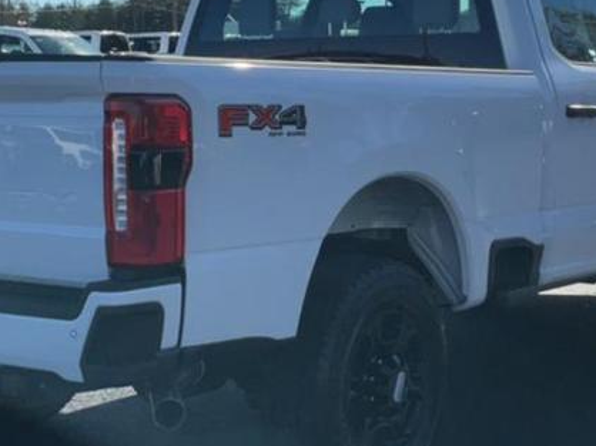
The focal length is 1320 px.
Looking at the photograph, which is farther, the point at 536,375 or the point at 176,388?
the point at 536,375

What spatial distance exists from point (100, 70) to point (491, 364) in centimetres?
387

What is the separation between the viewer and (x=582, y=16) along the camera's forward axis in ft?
20.4

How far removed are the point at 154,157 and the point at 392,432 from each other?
168 cm

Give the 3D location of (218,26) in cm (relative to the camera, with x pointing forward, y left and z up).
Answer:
(662, 40, 99)

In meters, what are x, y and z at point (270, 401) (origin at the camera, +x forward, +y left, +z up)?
(4.63, 0.10, -0.62)

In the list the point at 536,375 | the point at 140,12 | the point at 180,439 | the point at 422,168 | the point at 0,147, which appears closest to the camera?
the point at 0,147

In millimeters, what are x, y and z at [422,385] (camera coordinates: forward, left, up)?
(5035, -471, -615)

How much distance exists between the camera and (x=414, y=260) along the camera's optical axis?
5154 millimetres

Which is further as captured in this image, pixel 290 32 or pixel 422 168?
pixel 290 32

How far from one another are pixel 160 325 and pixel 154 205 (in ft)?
1.14

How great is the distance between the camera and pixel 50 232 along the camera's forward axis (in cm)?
393

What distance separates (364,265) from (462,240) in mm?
560

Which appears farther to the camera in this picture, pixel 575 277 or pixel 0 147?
pixel 575 277

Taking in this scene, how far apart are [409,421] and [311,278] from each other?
776 millimetres

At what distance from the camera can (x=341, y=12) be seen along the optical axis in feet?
20.4

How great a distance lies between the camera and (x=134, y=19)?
67.2 meters

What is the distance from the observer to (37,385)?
155 inches

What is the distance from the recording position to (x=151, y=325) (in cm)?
378

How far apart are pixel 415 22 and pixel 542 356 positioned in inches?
89.2

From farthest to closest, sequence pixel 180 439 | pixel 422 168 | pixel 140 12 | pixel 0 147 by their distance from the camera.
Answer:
1. pixel 140 12
2. pixel 180 439
3. pixel 422 168
4. pixel 0 147

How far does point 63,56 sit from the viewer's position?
3.96 meters

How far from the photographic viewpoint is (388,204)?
16.3 feet
